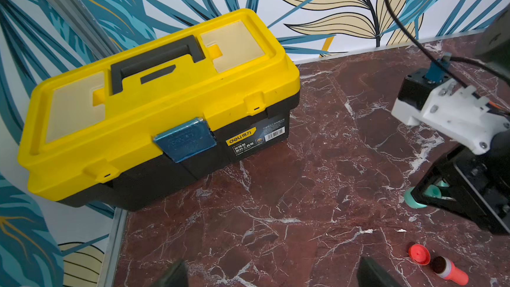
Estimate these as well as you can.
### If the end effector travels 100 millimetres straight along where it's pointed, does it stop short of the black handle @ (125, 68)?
Yes

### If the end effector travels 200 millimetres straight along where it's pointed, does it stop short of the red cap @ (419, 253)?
No

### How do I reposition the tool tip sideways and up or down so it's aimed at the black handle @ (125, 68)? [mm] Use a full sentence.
Centering the claw on the black handle @ (125, 68) means moving it 211 millimetres left and 63 millimetres up.

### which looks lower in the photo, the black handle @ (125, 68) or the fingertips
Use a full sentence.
The fingertips are lower in the photo.

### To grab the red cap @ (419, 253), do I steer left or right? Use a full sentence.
The red cap @ (419, 253) is positioned to the gripper's right.

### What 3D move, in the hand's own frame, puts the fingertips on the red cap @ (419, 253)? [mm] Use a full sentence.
Measured from the fingertips in the gripper frame, the red cap @ (419, 253) lies 221 millimetres right, 172 millimetres down and 140 millimetres forward.

